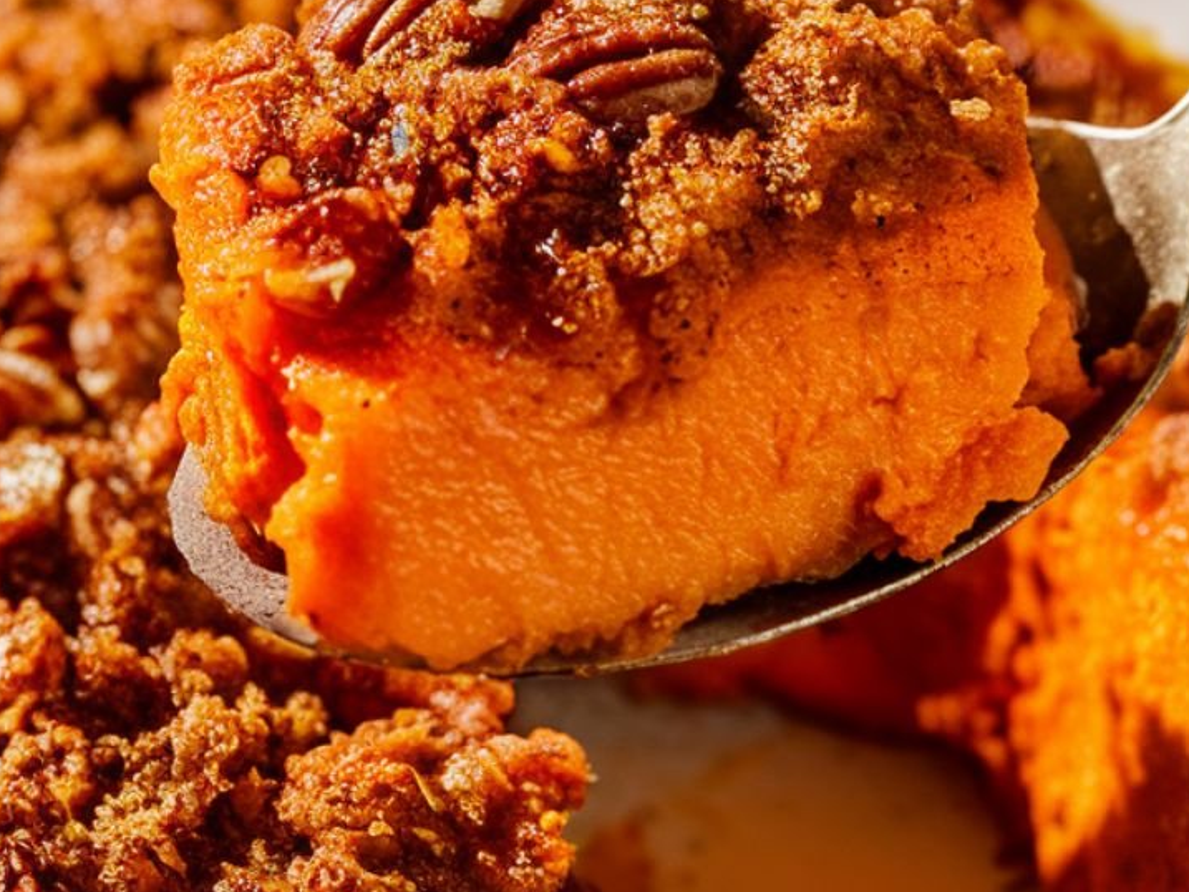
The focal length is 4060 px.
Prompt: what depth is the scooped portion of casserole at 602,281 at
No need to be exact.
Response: About 38 cm from the camera.

